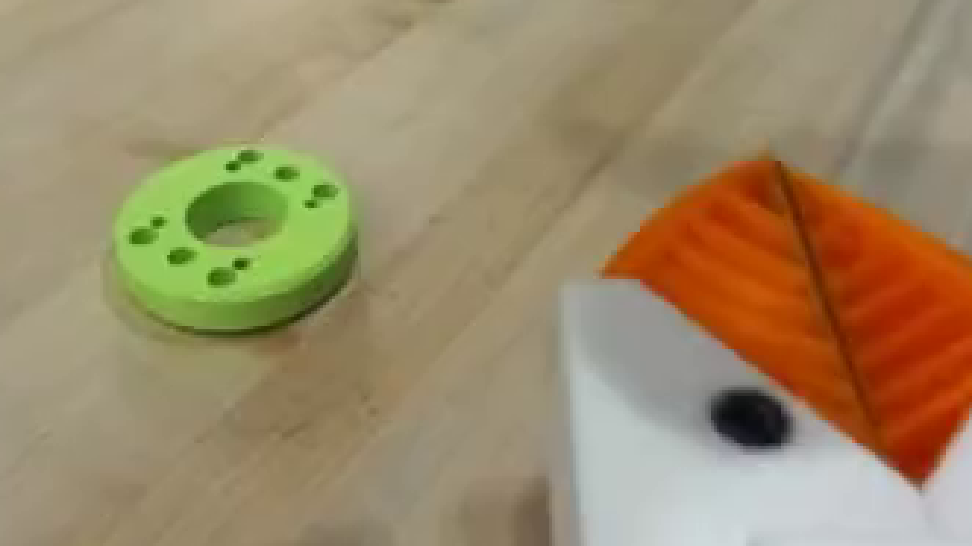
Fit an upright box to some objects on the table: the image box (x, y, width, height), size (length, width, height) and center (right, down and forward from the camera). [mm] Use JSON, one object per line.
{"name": "green round disc", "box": [115, 147, 240, 185], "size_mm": [86, 79, 21], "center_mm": [-94, -10, 407]}

